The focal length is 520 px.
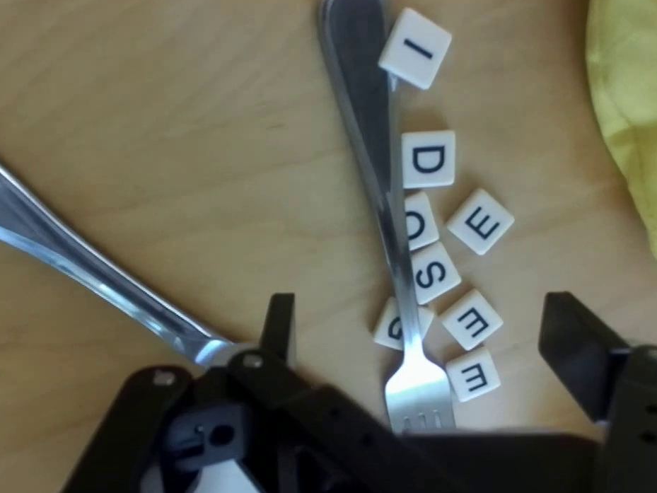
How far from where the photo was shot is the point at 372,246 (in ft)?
0.625

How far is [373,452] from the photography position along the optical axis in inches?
3.23

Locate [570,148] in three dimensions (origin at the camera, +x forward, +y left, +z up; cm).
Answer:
(18.6, -8.6, 3.5)

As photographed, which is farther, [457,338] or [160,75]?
[457,338]

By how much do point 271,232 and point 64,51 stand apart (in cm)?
8.6

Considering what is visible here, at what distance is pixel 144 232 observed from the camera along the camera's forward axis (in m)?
0.180

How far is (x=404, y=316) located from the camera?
0.636ft

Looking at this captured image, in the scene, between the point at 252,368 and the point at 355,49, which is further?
the point at 355,49

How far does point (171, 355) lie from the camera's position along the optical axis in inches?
7.74

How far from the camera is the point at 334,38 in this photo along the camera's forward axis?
163 millimetres

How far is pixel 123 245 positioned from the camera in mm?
181

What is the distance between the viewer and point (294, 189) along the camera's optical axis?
18.1 cm

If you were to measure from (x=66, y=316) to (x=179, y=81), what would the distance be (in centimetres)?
9.4

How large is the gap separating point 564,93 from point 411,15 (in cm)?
6.1

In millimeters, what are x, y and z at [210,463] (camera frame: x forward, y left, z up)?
(116, 26, -49)

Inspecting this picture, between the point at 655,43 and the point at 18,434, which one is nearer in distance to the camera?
the point at 655,43

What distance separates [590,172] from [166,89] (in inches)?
5.94

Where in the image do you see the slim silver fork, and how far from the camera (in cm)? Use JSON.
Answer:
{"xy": [400, 263], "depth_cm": 18.6}
